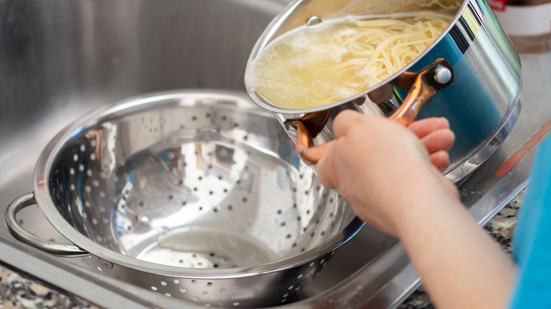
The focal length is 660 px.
**What's the camera depth reading for the stainless steel colander?**
61.5 cm, roughly.

**What's the camera's distance to the copper pot handle at (401, 115)?**
Estimated at 36.4 cm.

**Find the distance between point (160, 129) and the camera.**
That's 61.5 cm.

**What distance separates point (114, 8) from the camera?**
It's about 74.8 cm away.

**From the camera, how far is point (169, 187)?**
About 61.6 cm.

